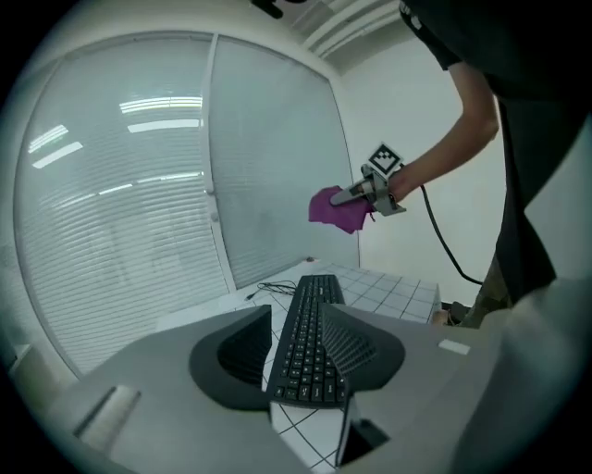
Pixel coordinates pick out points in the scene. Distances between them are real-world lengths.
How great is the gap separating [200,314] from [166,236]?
32.1 centimetres

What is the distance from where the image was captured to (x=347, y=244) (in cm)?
111.4

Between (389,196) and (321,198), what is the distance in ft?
0.561

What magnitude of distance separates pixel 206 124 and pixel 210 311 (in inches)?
30.73

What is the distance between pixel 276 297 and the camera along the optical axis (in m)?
0.470

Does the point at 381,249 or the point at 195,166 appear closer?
the point at 195,166

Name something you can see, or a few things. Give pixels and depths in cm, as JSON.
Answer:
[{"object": "keyboard", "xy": [310, 343], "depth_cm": 24.2}, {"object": "cloth", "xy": [334, 208], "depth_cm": 35.7}]

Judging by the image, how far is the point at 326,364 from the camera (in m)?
0.189

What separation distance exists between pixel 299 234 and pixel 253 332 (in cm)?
73.6

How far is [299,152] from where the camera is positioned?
2.555 ft

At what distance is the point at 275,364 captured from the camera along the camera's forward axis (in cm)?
20.1

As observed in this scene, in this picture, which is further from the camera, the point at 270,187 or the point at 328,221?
the point at 270,187

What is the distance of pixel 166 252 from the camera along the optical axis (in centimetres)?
42.7

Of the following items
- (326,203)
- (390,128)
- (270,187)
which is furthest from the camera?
(390,128)

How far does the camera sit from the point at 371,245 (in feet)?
3.542

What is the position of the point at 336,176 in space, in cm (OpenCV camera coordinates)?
(30.2, -45.8, 99.9)

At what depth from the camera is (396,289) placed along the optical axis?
0.378 meters

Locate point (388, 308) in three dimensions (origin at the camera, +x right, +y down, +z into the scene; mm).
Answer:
(244, 194, 311)
